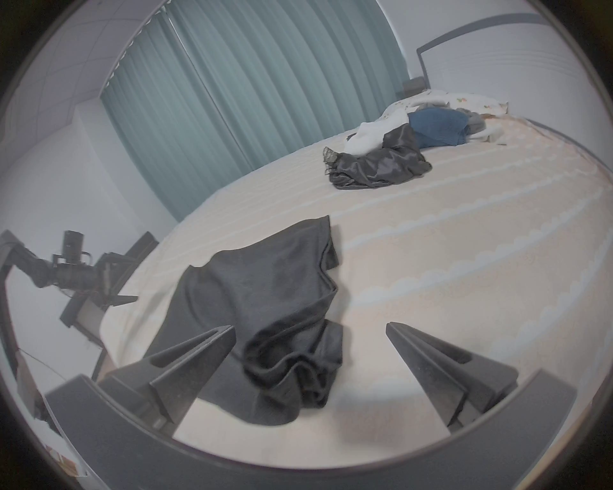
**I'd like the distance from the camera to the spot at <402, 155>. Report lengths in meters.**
It's about 0.230m away.

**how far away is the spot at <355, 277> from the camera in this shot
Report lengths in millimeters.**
Somewhere near 161mm.

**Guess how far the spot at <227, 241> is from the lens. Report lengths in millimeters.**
Its depth is about 369mm.

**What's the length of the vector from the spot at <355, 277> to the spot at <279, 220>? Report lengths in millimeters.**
My estimate is 217mm.

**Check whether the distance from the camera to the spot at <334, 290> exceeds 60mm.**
yep

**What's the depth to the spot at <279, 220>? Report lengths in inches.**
13.1in, roughly.

